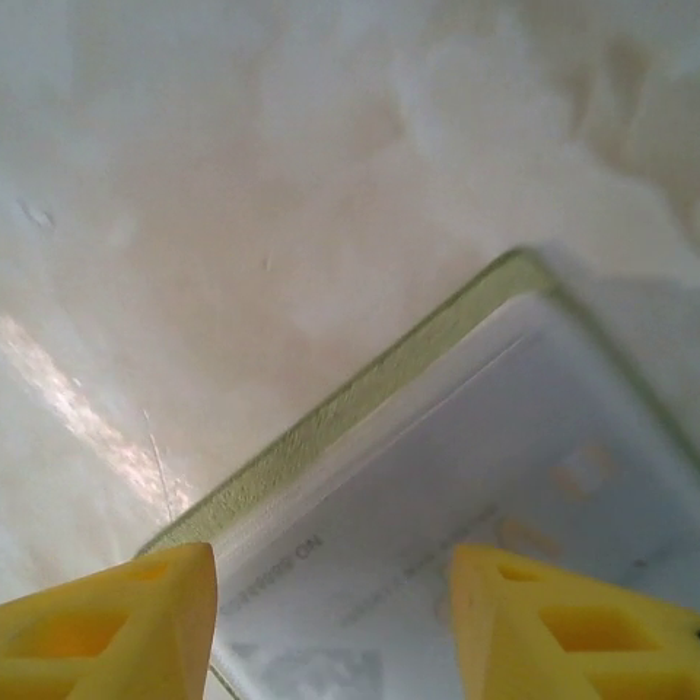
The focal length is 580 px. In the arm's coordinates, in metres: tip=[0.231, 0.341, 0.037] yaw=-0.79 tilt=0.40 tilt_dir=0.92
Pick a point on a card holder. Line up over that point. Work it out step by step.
Card holder: at (346, 409)
Going straight down, the gripper lands at: (339, 533)
Offset right in the image ≈ 0.002 m
Offset up in the image ≈ 0.023 m
Image right, in the arm's axes = (cos(yaw), sin(yaw)) = (cos(-0.79), sin(-0.79)) = (0.704, -0.710)
Image up, in the arm's axes = (-sin(yaw), cos(yaw)) = (0.710, 0.704)
Move = offset right × image right + offset up × image up = 0.002 × (0.704, -0.710) + 0.023 × (0.710, 0.704) = (0.018, 0.015) m
New position = tip + move = (0.231, 0.341) + (0.018, 0.015) = (0.249, 0.356) m
Length of the move = √(0.018² + 0.015²) = 0.023 m
Lined up already (within 0.02 m)? 0.023 ≥ 0.02, so no
